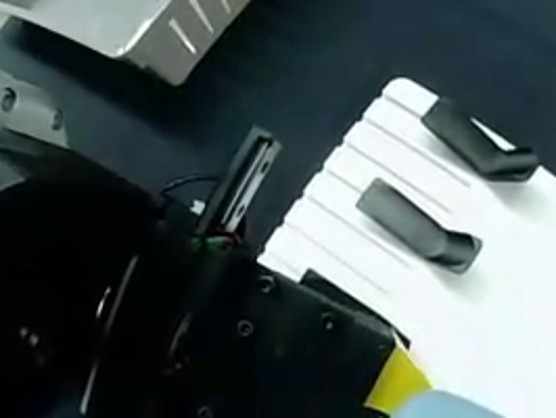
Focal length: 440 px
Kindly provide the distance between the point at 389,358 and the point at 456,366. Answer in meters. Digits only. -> 0.137
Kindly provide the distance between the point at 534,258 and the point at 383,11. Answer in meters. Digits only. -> 0.202
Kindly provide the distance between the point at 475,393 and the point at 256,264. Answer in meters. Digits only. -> 0.167
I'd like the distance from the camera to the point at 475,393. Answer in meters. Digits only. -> 0.212
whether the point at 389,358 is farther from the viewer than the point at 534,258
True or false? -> False
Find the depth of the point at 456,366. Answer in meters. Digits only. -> 0.219
